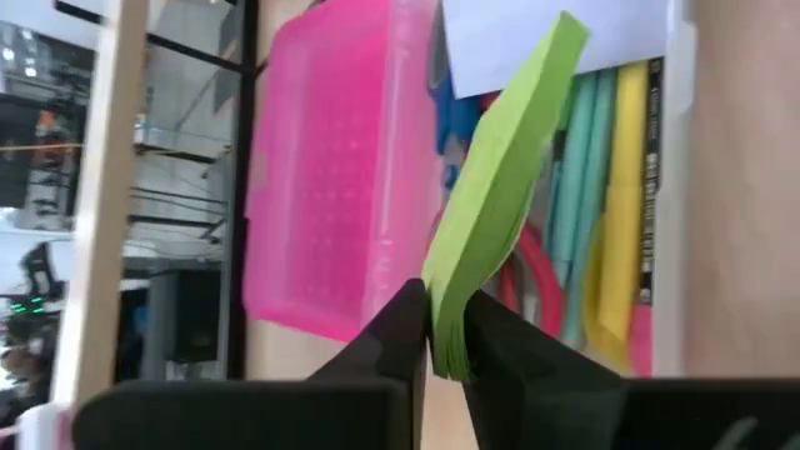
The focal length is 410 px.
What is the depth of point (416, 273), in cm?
20.6
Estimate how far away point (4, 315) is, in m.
2.09
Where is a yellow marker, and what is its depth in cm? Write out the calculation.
Position in the image: (623, 195)
Opposite edges: (613, 347), (635, 63)
Span in the image = √((635 − 613)² + (347 − 63)²) = 285 px
Real span ≈ 9.6 cm
Depth = focal length × real span ÷ span in the image = 410 × 9.6 ÷ 285 = 13.8 cm
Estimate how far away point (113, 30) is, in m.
0.21
